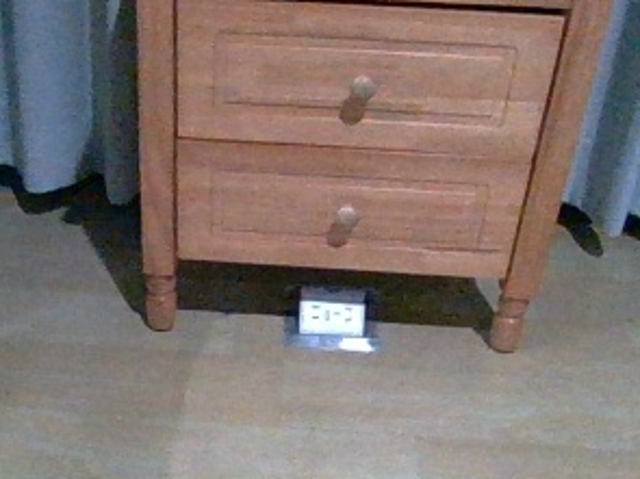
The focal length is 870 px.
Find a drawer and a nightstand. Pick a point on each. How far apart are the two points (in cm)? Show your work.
Drawer: at (272, 70), depth ≈ 86.8 cm
Nightstand: at (369, 50), depth ≈ 85.2 cm
Offset in the image plane ≈ 9.7 cm
Depth offset = 86.8 - 85.2 = 1.6 cm
Straight-line distance = sqrt(offset in the image plane^2 + depth offset^2) = sqrt(9.7^2 + 1.6^2) = 9.8 cm
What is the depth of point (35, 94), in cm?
116.0
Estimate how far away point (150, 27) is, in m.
0.850
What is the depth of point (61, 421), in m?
0.930
